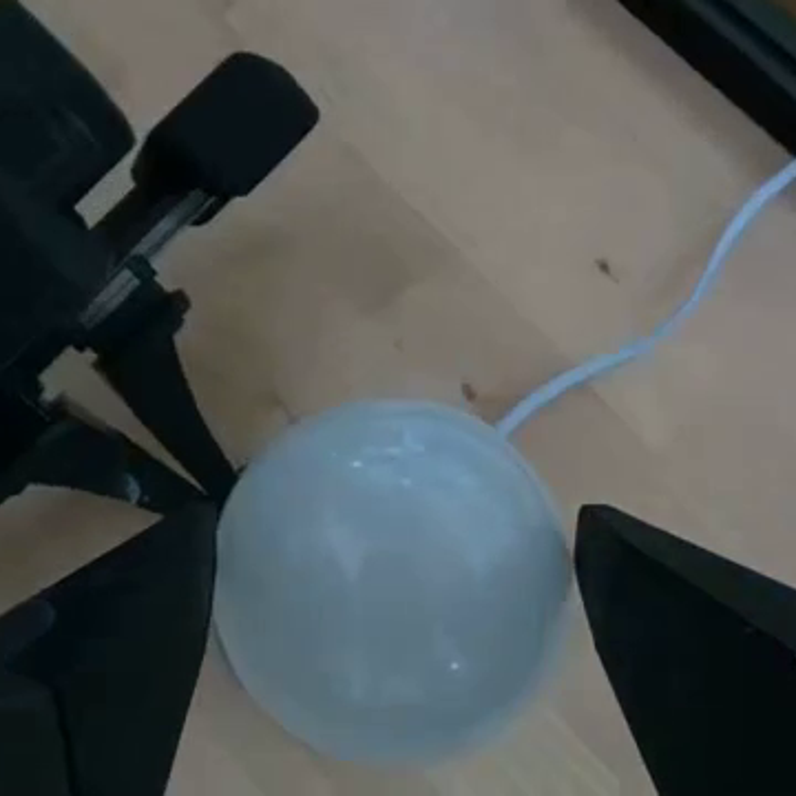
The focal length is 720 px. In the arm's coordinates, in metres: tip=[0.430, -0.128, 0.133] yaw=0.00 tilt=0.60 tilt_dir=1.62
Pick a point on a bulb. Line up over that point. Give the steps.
Bulb: at (253, 598)
Spot straight below the gripper: (389, 524)
Gap right in the picture ~ -0.022 m
Gap up in the picture ~ -0.011 m
Picture right, in the arm's axes = (cos(yaw), sin(yaw)) = (cos(0.00), sin(0.00)) = (1.000, 0.000)
Picture up, in the arm's axes = (-sin(yaw), cos(yaw)) = (0.000, 1.000)
Move = gap right * picture right + gap up * picture up = -0.022 * (1.000, 0.000) + (-0.011) * (0.000, 1.000) = (-0.022, -0.011) m
New position = tip + move = (0.430, -0.128) + (-0.022, -0.011) = (0.408, -0.139) m
Distance to move = sqrt((-0.022)**2 + (-0.011)**2) = 0.025 m
Lined up before moving (within 0.02 m)? 0.025 >= 0.02, so no
